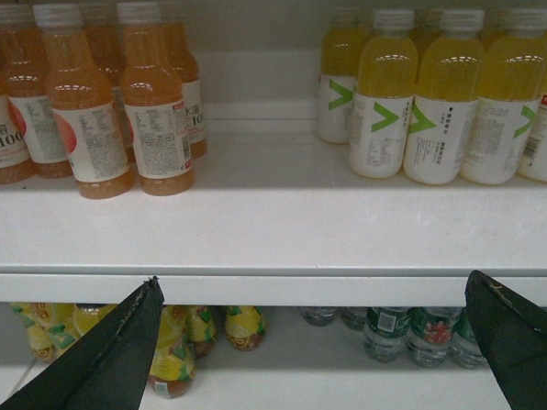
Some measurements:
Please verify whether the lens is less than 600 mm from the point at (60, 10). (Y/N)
Y
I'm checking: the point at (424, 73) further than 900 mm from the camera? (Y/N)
N
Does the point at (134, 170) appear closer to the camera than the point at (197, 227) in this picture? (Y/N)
N
